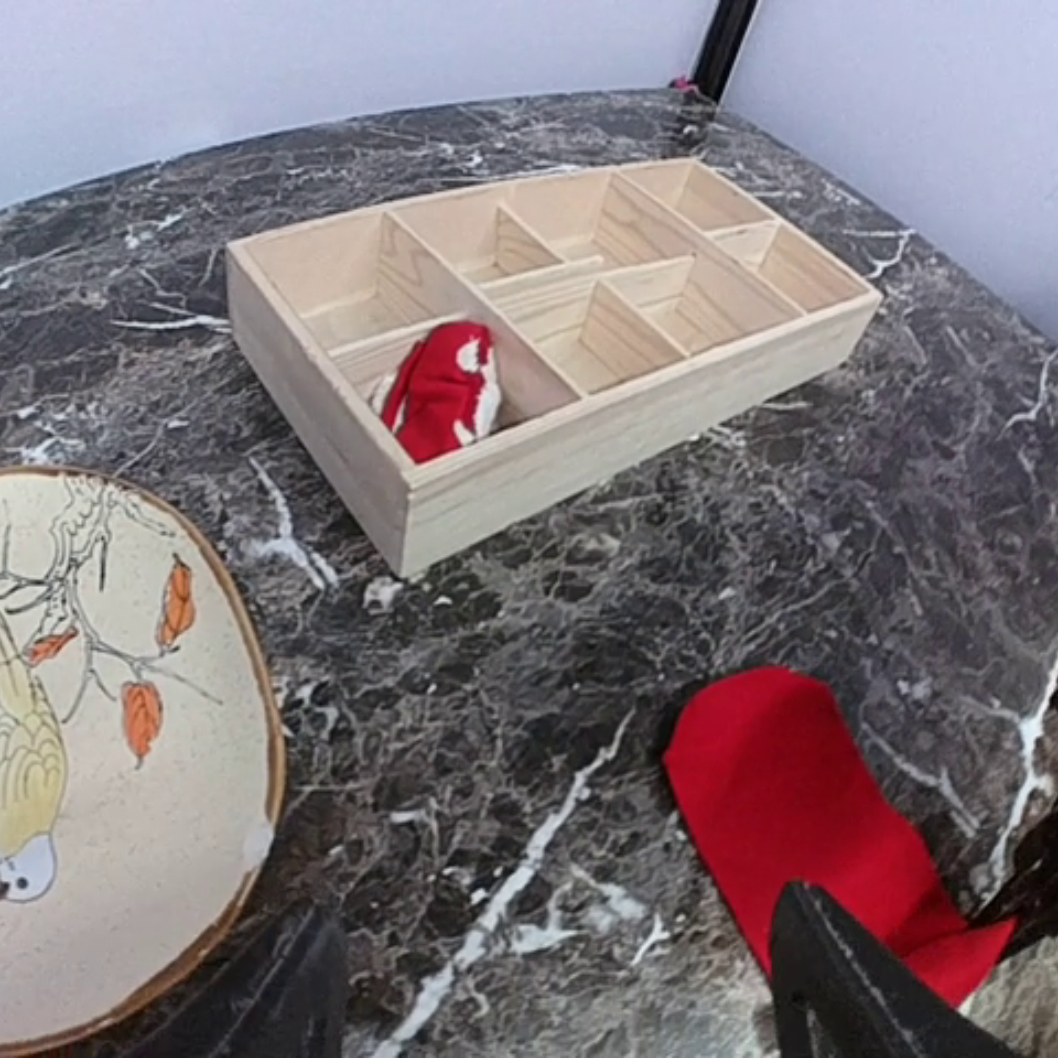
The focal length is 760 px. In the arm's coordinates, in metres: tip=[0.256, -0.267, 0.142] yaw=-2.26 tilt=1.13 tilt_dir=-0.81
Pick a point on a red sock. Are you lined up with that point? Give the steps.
Red sock: pixel (783, 805)
Spot straight below the gripper: (446, 1000)
Offset right in the picture: about 0.114 m
Offset up in the picture: about 0.065 m
Picture right, in the arm's axes = (cos(yaw), sin(yaw)) = (cos(-2.26), sin(-2.26)) = (-0.636, -0.772)
Picture up, in the arm's axes = (-sin(yaw), cos(yaw)) = (0.772, -0.636)
Move = offset right * picture right + offset up * picture up = 0.114 * (-0.636, -0.772) + 0.065 * (0.772, -0.636) = (-0.022, -0.129) m
Goal = tip + move = (0.256, -0.267) + (-0.022, -0.129) = (0.234, -0.396) m
Length of the move = sqrt((-0.022)^2 + (-0.129)^2) = 0.131 m
Lined up (within 0.02 m)? 0.131 >= 0.02, so no
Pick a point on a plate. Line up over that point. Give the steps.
Plate: pixel (71, 750)
Spot straight below the gripper: (446, 1000)
Offset right in the picture: about -0.122 m
Offset up in the picture: about 0.057 m
Picture right, in the arm's axes = (cos(yaw), sin(yaw)) = (cos(-2.26), sin(-2.26)) = (-0.636, -0.772)
Picture up, in the arm's axes = (-sin(yaw), cos(yaw)) = (0.772, -0.636)
Move = offset right * picture right + offset up * picture up = -0.122 * (-0.636, -0.772) + 0.057 * (0.772, -0.636) = (0.122, 0.058) m
Goal = tip + move = (0.256, -0.267) + (0.122, 0.058) = (0.378, -0.209) m
Length of the move = sqrt(0.122^2 + 0.058^2) = 0.135 m
Lined up before moving (within 0.02 m)? 0.135 >= 0.02, so no
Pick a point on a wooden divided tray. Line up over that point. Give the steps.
Wooden divided tray: pixel (699, 314)
Spot straight below the gripper: (446, 1000)
Offset right in the picture: about 0.112 m
Offset up in the picture: about 0.327 m
Picture right, in the arm's axes = (cos(yaw), sin(yaw)) = (cos(-2.26), sin(-2.26)) = (-0.636, -0.772)
Picture up, in the arm's axes = (-sin(yaw), cos(yaw)) = (0.772, -0.636)
Move = offset right * picture right + offset up * picture up = 0.112 * (-0.636, -0.772) + 0.327 * (0.772, -0.636) = (0.181, -0.294) m
Goal = tip + move = (0.256, -0.267) + (0.181, -0.294) = (0.437, -0.561) m
Length of the move = sqrt(0.181^2 + (-0.294)^2) = 0.345 m
Lined up before moving (within 0.02 m)? 0.345 >= 0.02, so no
